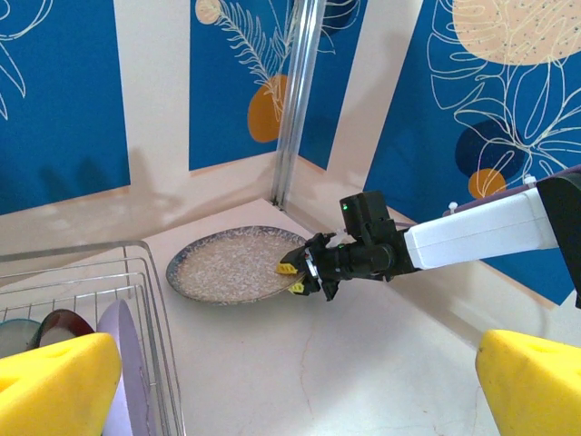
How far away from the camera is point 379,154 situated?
0.753 metres

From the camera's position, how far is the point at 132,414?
293 millimetres

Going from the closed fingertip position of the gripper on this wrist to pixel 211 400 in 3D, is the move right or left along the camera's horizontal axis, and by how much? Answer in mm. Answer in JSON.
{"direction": "left", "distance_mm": 111}

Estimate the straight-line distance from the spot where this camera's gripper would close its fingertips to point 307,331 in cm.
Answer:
54.8

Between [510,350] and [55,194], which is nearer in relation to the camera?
[510,350]

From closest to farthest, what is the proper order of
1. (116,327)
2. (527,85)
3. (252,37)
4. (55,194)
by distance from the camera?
(116,327) < (527,85) < (55,194) < (252,37)

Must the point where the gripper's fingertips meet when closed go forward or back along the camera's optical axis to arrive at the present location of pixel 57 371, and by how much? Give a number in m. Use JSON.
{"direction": "back", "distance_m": 0.021}

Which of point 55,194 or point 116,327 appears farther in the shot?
point 55,194

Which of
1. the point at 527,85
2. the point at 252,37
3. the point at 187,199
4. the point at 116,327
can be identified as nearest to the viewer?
the point at 116,327

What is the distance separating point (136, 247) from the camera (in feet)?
2.360

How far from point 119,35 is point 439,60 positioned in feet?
1.725

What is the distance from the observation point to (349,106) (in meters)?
0.770

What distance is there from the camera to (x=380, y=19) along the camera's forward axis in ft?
2.184

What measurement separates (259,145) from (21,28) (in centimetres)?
49.5

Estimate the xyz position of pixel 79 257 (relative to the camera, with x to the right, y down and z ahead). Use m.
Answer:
(-0.402, 0.076, 0.672)

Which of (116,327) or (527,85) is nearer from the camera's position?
(116,327)

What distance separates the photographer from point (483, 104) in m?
0.587

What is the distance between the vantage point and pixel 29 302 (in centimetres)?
56.2

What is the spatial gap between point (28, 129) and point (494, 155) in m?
0.731

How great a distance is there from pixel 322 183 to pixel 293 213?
0.141 meters

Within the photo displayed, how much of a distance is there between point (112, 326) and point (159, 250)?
402 mm

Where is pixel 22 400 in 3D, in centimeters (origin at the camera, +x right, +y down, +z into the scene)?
(-4.8, 3.3, 6.4)

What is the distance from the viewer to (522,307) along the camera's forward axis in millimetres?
633

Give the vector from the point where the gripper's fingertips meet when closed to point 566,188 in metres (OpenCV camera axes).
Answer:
(0.216, -0.058, 0.185)

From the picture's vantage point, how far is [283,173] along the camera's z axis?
945mm

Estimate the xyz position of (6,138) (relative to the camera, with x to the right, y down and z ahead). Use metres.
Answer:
(-0.405, -0.112, 0.504)

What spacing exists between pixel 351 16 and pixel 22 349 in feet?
2.443
